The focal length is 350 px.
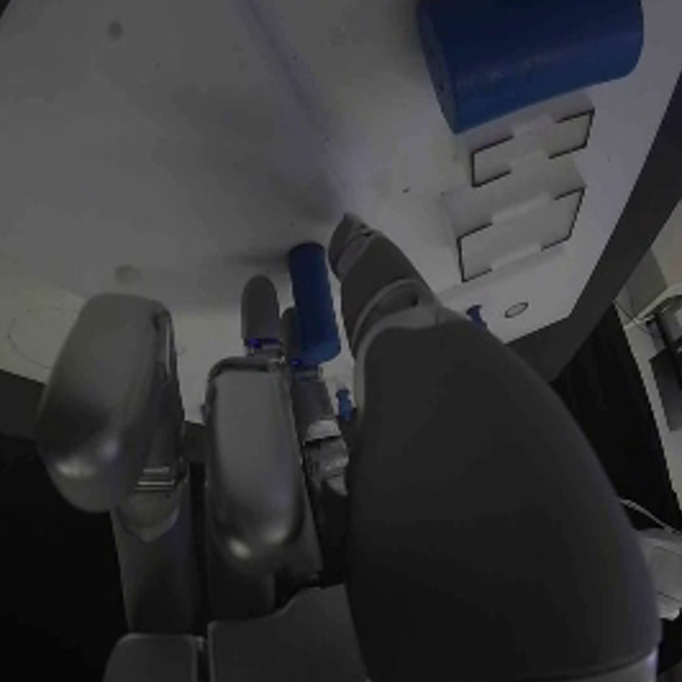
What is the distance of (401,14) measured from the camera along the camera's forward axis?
0.277 ft

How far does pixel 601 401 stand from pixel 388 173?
143.8 centimetres

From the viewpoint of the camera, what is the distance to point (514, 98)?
0.077 meters

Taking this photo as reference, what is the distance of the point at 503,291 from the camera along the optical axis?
22.9cm

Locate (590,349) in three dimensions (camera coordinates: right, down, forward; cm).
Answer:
(102.5, 1.2, 118.0)

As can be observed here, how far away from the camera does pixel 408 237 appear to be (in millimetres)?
172

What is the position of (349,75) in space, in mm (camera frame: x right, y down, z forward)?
(1, -68, 99)

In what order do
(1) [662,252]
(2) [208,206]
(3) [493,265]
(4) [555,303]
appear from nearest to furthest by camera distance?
1. (2) [208,206]
2. (3) [493,265]
3. (4) [555,303]
4. (1) [662,252]

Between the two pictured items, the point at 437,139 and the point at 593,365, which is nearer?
the point at 437,139

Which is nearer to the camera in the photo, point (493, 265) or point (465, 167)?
point (465, 167)

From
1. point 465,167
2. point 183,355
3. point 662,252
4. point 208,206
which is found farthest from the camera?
point 662,252

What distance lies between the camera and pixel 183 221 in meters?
0.112

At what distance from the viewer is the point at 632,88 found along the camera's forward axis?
105mm

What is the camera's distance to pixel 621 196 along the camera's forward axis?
169 mm

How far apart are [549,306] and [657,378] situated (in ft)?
5.352

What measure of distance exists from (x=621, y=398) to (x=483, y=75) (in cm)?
150.8

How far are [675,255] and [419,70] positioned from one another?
62.75 inches

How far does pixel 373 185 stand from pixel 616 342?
1.511 m

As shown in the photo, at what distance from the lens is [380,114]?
0.113 meters

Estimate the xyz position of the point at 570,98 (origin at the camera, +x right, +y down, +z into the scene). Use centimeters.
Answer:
(8.6, -7.9, 10.4)

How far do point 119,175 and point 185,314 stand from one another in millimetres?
69

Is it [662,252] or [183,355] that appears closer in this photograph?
[183,355]

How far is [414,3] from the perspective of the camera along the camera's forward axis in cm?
8.2
